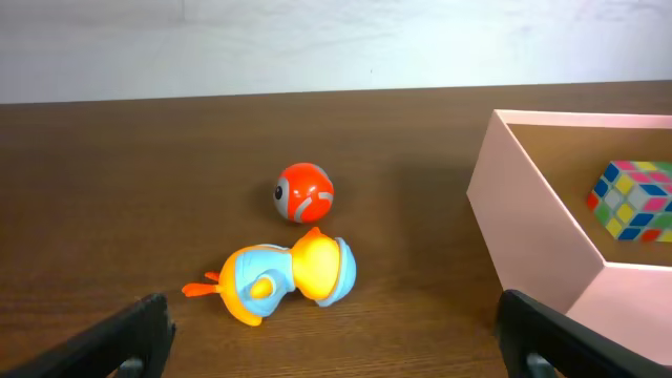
Query: In this frame rotated by 180 degrees, is the colourful cube at (631, 194) to the right or left of the red ball?
Result: Left
Query: A tray lid slides in from the camera's right side. Which is hidden first: the red ball or the colourful cube at (631, 194)?
Result: The colourful cube
Query: Rotating the picture 90 degrees counterclockwise, which would sit farther left, the colourful cube at (631, 194) or the orange-and-blue duck toy?
Result: The colourful cube
